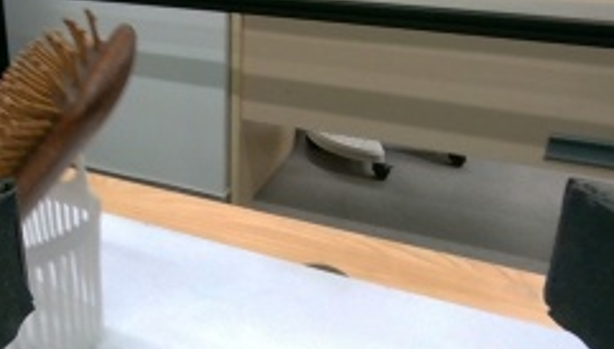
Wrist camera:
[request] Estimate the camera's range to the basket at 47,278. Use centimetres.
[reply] 26 centimetres
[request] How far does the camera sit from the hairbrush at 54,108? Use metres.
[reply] 0.20 metres
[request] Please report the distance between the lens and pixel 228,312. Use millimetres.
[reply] 362 millimetres
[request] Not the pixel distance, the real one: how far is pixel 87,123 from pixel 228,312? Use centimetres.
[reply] 20 centimetres
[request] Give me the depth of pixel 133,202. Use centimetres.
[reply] 52 centimetres
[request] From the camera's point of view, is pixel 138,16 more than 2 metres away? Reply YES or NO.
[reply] NO
